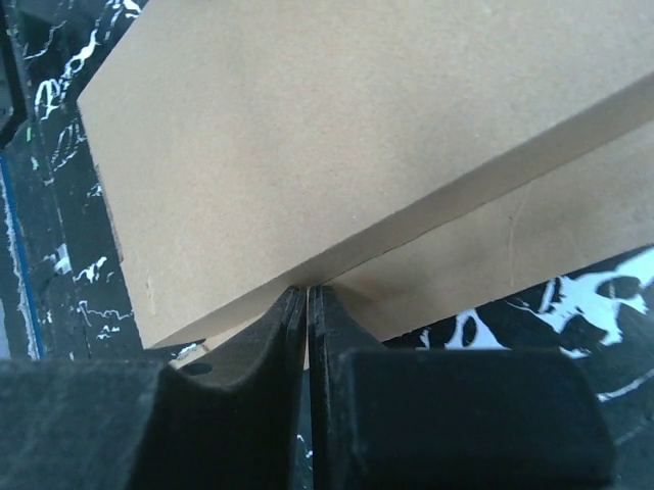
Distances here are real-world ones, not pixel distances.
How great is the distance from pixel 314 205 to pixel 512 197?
5.8 centimetres

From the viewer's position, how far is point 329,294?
0.130 m

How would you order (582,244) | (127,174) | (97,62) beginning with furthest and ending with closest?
1. (97,62)
2. (127,174)
3. (582,244)

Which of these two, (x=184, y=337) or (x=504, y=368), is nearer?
(x=504, y=368)

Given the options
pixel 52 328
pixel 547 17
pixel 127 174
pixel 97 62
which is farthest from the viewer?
pixel 52 328

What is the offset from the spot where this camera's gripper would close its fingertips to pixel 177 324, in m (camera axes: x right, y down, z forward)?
(-0.051, 0.013, 0.008)

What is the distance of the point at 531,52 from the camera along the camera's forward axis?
0.086 metres

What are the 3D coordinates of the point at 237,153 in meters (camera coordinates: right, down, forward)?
(-0.030, -0.032, 0.134)

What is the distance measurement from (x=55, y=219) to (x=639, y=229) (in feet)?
1.085

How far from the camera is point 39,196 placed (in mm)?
298

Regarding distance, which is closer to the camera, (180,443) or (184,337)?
(180,443)

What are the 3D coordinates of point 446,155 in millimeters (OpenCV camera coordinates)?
(29, -23, 97)

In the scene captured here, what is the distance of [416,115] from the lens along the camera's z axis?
101mm

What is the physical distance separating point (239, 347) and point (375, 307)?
0.066 meters

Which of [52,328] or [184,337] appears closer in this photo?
[184,337]

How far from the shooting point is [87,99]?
0.612ft

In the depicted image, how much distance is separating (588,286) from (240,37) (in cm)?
13.1

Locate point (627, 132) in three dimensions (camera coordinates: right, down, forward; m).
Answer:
(0.076, -0.030, 0.101)

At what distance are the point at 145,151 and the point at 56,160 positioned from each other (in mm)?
164

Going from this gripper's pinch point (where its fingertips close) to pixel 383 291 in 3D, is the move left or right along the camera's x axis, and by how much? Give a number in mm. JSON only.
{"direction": "right", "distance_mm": 28}

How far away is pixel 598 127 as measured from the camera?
92mm

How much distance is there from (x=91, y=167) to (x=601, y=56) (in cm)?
26.8

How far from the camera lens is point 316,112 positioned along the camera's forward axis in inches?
4.59

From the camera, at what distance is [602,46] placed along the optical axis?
3.14 inches

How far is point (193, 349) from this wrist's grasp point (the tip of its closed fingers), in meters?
0.088

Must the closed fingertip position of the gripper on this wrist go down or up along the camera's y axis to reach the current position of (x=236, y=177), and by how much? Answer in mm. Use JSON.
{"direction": "up", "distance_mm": 41}

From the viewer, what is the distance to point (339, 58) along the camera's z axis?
0.112 m
